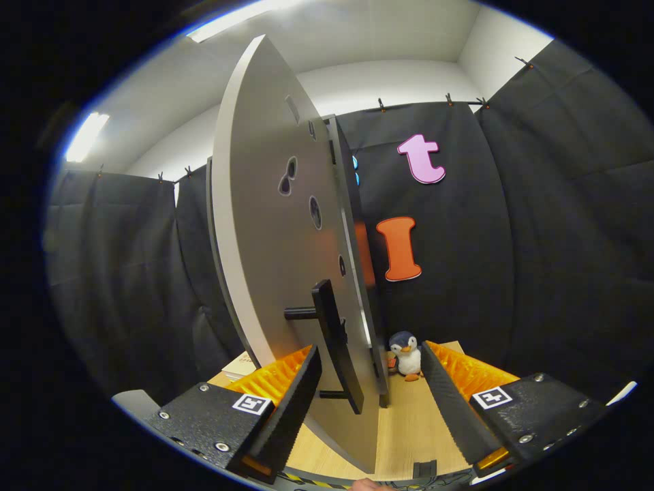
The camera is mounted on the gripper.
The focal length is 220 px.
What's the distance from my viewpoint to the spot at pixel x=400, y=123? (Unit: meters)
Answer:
0.766 m
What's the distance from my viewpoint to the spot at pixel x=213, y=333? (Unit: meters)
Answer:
1.066 m
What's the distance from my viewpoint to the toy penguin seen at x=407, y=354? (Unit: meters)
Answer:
0.571 m
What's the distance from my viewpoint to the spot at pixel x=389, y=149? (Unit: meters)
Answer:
0.783 m
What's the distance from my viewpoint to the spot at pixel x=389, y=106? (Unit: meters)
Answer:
0.774 m
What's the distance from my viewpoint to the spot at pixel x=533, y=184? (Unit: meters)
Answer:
0.537 m
